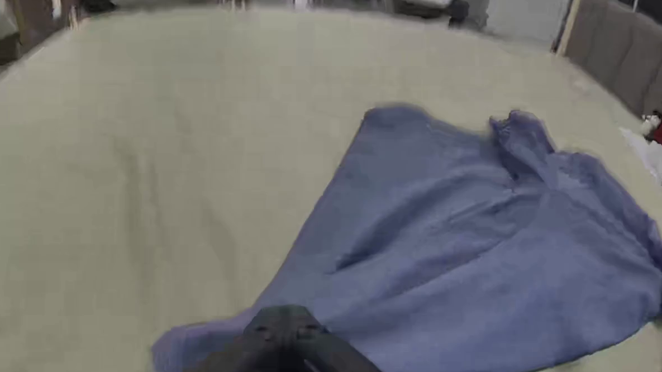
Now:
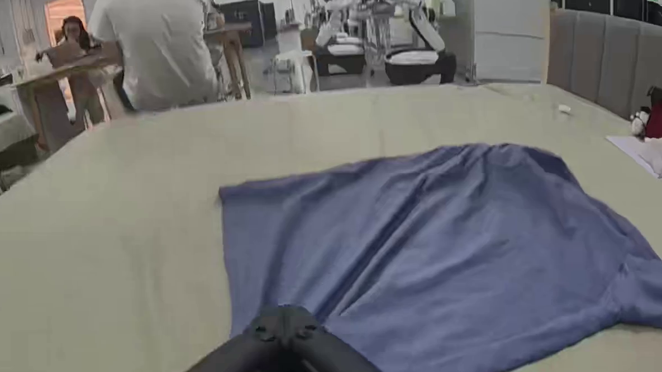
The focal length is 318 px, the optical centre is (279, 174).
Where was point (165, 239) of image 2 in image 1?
[161, 154]
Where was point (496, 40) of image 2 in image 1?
[512, 1]
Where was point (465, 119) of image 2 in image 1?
[485, 71]
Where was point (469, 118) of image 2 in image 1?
[489, 72]
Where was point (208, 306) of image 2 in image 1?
[214, 241]
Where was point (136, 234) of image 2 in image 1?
[127, 147]
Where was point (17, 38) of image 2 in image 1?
out of view
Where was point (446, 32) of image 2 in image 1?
out of view
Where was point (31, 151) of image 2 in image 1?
[11, 49]
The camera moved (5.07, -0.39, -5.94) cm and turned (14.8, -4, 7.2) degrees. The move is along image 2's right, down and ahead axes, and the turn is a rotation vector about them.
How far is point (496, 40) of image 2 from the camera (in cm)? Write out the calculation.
Match in image 1: (512, 1)
Lens distortion: too large to triangulate
Estimated depth ≈ 260.3 cm
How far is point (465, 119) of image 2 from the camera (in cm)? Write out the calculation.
Match in image 1: (485, 71)
Lens distortion: too large to triangulate
Estimated depth ≈ 75.4 cm
